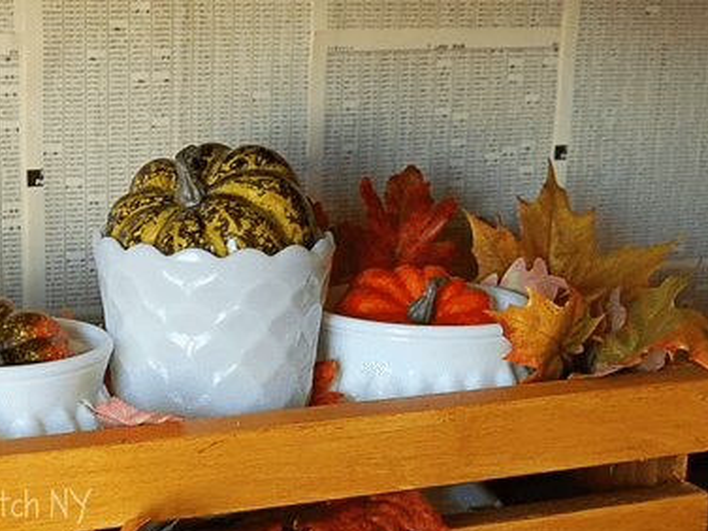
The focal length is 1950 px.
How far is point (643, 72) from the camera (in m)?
1.449
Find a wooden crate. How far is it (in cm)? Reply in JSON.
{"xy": [198, 481], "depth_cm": 107.8}
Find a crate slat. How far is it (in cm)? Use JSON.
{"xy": [241, 466], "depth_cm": 108.6}
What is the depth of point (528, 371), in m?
1.222
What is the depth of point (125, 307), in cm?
115.9
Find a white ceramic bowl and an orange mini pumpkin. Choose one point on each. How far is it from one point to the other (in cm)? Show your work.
White ceramic bowl: pixel (17, 388), depth ≈ 108.3 cm
Orange mini pumpkin: pixel (415, 298), depth ≈ 123.1 cm
Difference in the image plane ≈ 24.4 cm
Depth difference = 123.1 - 108.3 = 14.8 cm
Straight-line distance = √(difference in the image plane² + depth difference²) = √(24.4² + 14.8²) = 28.5 cm
